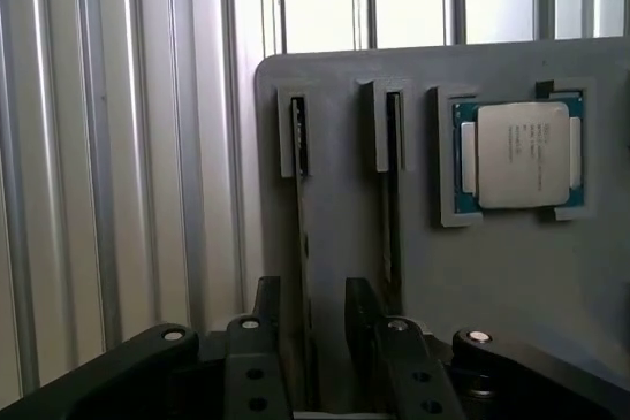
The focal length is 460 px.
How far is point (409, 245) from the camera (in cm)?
19.7
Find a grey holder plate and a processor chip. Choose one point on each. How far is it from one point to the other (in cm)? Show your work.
Grey holder plate: pixel (522, 274), depth ~ 19.8 cm
Processor chip: pixel (524, 162), depth ~ 18.0 cm
Gap in the image plane ~ 5.0 cm
Depth gap = 19.8 - 18.0 = 1.8 cm
Distance = sqrt(gap in the image plane**2 + depth gap**2) = sqrt(5.0**2 + 1.8**2) = 5.3 cm
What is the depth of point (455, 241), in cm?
19.7
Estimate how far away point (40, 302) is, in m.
0.206
